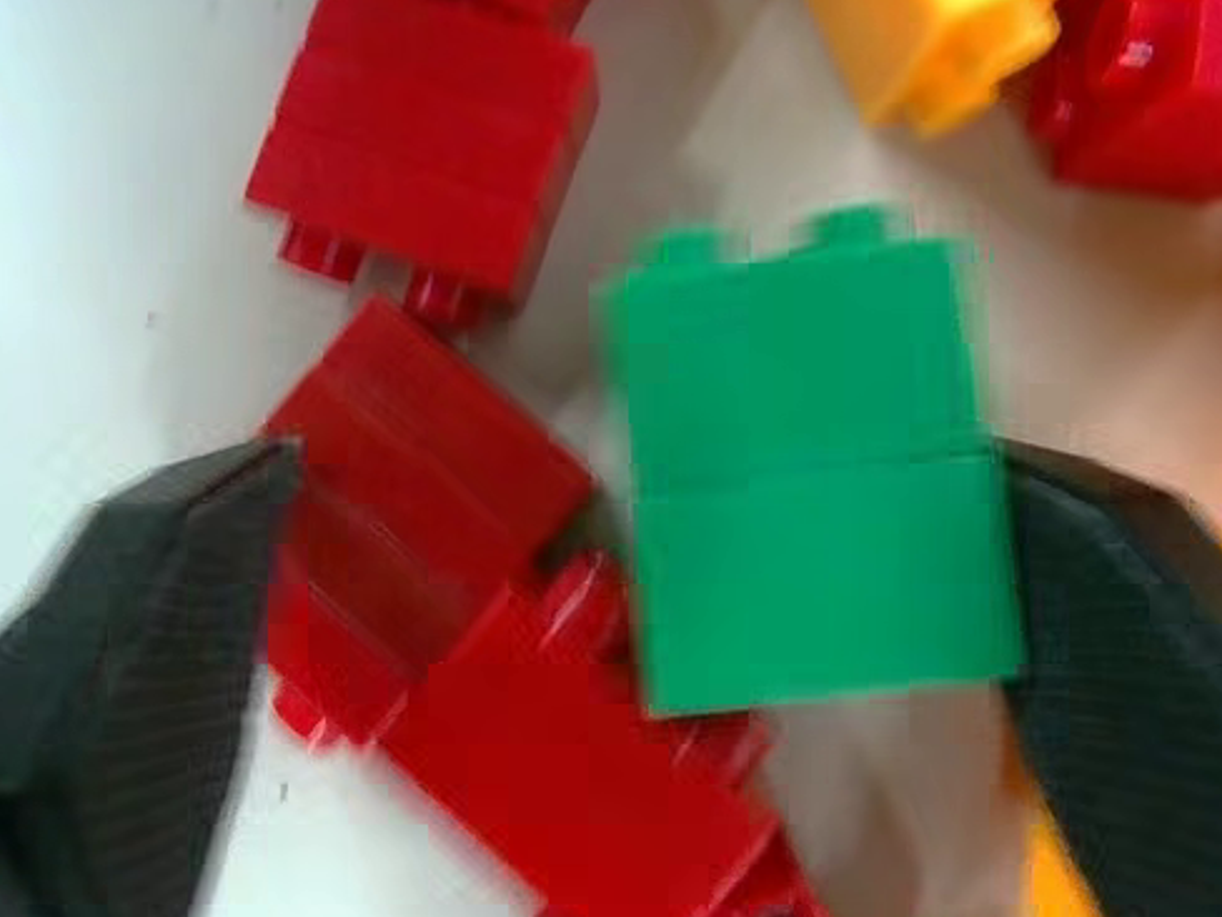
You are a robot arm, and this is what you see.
depth of the green block: 9 cm
the green block width across: 3 cm
